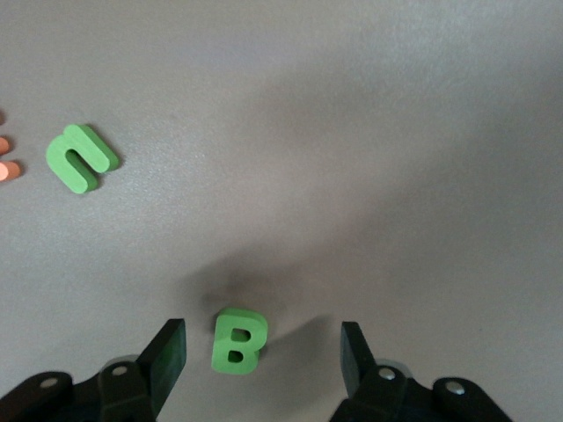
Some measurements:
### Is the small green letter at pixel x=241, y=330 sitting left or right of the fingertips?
Left.

